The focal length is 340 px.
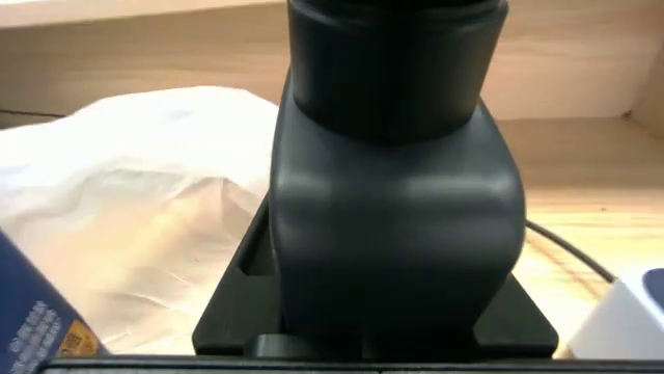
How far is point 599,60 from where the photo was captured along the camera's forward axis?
0.330m

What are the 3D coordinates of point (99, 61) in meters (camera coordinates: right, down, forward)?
(-0.258, -0.137, 0.374)

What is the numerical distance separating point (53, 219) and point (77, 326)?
0.078 metres

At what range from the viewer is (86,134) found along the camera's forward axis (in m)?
0.169

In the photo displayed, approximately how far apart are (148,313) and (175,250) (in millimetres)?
49

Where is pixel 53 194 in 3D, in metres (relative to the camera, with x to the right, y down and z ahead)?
(-0.138, 0.005, 0.167)

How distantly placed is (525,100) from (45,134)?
1.329 feet

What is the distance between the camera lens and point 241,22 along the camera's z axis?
0.339 m

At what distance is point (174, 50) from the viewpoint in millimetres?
361

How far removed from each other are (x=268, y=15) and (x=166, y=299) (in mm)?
271

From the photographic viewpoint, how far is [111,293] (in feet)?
0.698

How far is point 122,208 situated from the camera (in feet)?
0.722

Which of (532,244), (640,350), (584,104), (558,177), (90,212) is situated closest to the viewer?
(640,350)

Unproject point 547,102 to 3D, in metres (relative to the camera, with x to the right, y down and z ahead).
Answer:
(0.230, -0.089, 0.362)

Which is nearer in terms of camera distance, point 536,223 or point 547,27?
point 536,223

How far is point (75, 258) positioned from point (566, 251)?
317 mm

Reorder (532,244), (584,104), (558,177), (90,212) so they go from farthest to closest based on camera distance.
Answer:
(584,104), (558,177), (532,244), (90,212)

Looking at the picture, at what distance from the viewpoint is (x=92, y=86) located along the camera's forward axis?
1.299 ft

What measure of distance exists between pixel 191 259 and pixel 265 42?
0.231 meters

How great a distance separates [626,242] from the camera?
236 millimetres

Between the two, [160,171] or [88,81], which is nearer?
[160,171]

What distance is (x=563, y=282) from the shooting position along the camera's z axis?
8.41 inches

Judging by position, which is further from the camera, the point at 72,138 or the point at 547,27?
the point at 547,27
